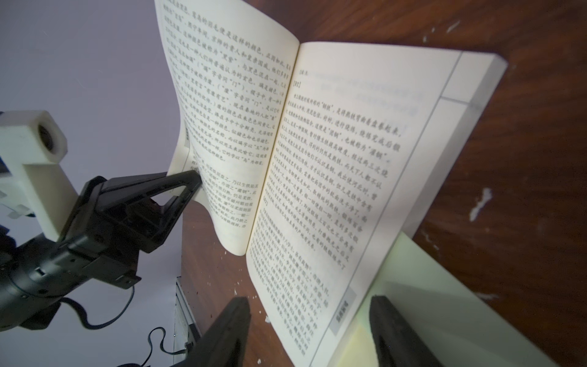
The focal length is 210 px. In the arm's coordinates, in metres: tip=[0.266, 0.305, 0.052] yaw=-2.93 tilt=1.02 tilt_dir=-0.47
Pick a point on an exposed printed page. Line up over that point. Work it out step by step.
Exposed printed page: pixel (339, 196)
Where the gripper would land: (358, 285)
Error right in the picture ≈ -0.007 m
Error up in the picture ≈ 0.047 m
Picture right, in the arm's axes = (cos(yaw), sin(yaw)) = (cos(-2.93), sin(-2.93)) = (-0.978, -0.210)
Picture up, in the arm's axes = (-sin(yaw), cos(yaw)) = (0.210, -0.978)
Move = error right × picture right + error up × picture up = -0.007 × (-0.978, -0.210) + 0.047 × (0.210, -0.978) = (0.017, -0.044) m
Goal = tip + move = (0.266, 0.305) + (0.017, -0.044) = (0.283, 0.261) m
Length of the move = √(0.017² + (-0.044)²) = 0.047 m
Already lined up (within 0.02 m)? 0.047 ≥ 0.02, so no
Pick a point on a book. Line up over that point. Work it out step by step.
Book: pixel (325, 133)
Where the gripper would land: (358, 285)
Error right in the picture ≈ -0.015 m
Error up in the picture ≈ 0.085 m
Picture right, in the arm's axes = (cos(yaw), sin(yaw)) = (cos(-2.93), sin(-2.93)) = (-0.978, -0.210)
Picture up, in the arm's axes = (-sin(yaw), cos(yaw)) = (0.210, -0.978)
Move = error right × picture right + error up × picture up = -0.015 × (-0.978, -0.210) + 0.085 × (0.210, -0.978) = (0.033, -0.080) m
Goal = tip + move = (0.266, 0.305) + (0.033, -0.080) = (0.299, 0.225) m
Length of the move = √(0.033² + (-0.080)²) = 0.087 m
Already lined up (within 0.02 m)? 0.087 ≥ 0.02, so no
